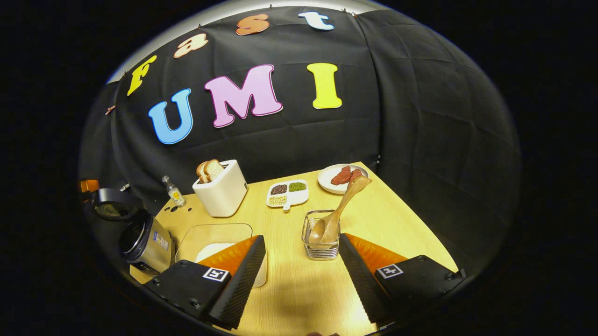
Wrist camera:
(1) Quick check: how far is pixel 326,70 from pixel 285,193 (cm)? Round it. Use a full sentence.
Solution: Measured in 3D, the distance from pixel 326,70 to pixel 285,193 is 75 cm.
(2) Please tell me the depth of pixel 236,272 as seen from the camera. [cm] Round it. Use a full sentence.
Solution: The estimated depth of pixel 236,272 from the camera is 7 cm.
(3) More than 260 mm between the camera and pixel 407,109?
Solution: yes
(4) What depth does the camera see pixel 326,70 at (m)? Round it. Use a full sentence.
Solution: Pixel 326,70 is at a depth of 0.62 m.
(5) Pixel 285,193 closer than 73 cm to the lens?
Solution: yes
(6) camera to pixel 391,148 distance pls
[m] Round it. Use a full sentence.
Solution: Pixel 391,148 has a depth from the camera of 0.81 m.
